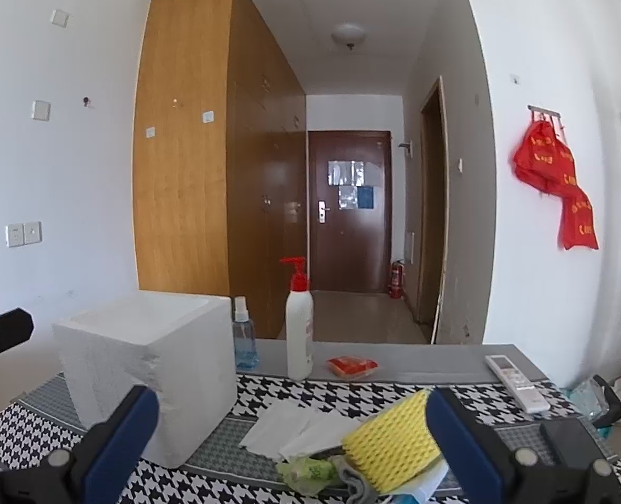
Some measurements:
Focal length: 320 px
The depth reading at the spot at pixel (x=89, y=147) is 123 cm.
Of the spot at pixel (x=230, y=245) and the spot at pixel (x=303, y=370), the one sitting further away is the spot at pixel (x=230, y=245).
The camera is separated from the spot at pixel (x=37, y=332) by 93 cm.
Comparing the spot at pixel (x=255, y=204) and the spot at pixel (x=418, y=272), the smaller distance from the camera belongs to the spot at pixel (x=255, y=204).
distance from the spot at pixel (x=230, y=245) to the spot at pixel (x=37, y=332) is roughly 104 cm
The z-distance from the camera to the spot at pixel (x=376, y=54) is 261 cm.
